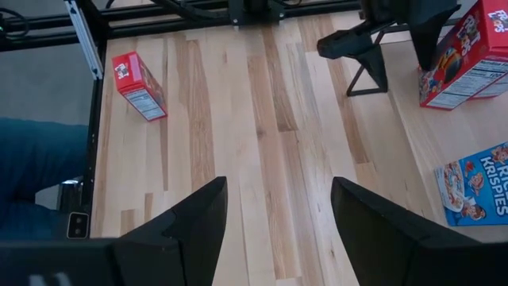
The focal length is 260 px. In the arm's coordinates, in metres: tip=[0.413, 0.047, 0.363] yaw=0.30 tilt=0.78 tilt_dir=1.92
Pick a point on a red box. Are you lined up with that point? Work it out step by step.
Red box: pixel (138, 86)
Spot straight below the gripper: (273, 241)
Offset right in the image: about -0.219 m
Offset up in the image: about 0.232 m
Image right, in the arm's axes = (cos(yaw), sin(yaw)) = (cos(0.30), sin(0.30)) = (0.955, 0.296)
Image up, in the arm's axes = (-sin(yaw), cos(yaw)) = (-0.296, 0.955)
Move = offset right * image right + offset up * image up = -0.219 * (0.955, 0.296) + 0.232 * (-0.296, 0.955) = (-0.278, 0.157) m
Target = tip + move = (0.413, 0.047) + (-0.278, 0.157) = (0.135, 0.204) m
Length of the move = sqrt((-0.278)^2 + 0.157^2) = 0.319 m
Lined up (within 0.02 m)? 0.319 >= 0.02, so no
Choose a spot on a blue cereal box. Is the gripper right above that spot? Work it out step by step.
Blue cereal box: pixel (471, 178)
Spot straight below the gripper: (273, 241)
Offset right in the image: about 0.211 m
Offset up in the image: about 0.050 m
Image right, in the arm's axes = (cos(yaw), sin(yaw)) = (cos(0.30), sin(0.30)) = (0.955, 0.296)
Image up, in the arm's axes = (-sin(yaw), cos(yaw)) = (-0.296, 0.955)
Move = offset right * image right + offset up * image up = 0.211 * (0.955, 0.296) + 0.050 * (-0.296, 0.955) = (0.187, 0.110) m
Target = tip + move = (0.413, 0.047) + (0.187, 0.110) = (0.600, 0.157) m
Length of the move = sqrt(0.187^2 + 0.110^2) = 0.217 m
Lined up (within 0.02 m)? 0.217 >= 0.02, so no
